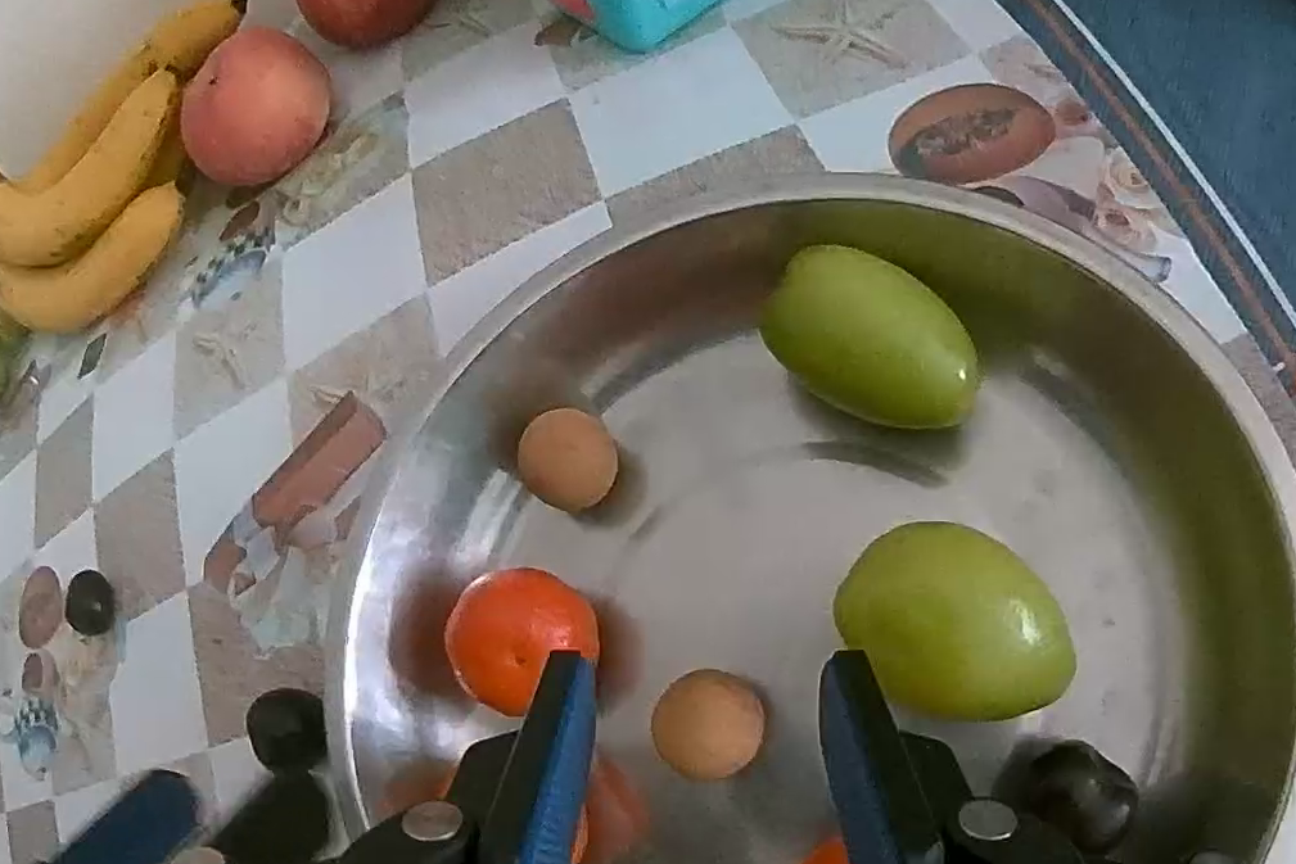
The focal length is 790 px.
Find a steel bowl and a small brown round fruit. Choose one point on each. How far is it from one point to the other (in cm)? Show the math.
Steel bowl: pixel (1114, 449), depth ≈ 17.2 cm
Small brown round fruit: pixel (707, 715), depth ≈ 16.7 cm
Offset in the image plane ≈ 11.5 cm
Depth offset = 17.2 - 16.7 = 0.5 cm
Straight-line distance = √(offset in the image plane² + depth offset²) = √(11.5² + 0.5²) = 11.5 cm
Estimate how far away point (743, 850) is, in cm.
17.5
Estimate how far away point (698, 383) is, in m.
0.213
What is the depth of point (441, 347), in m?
0.244
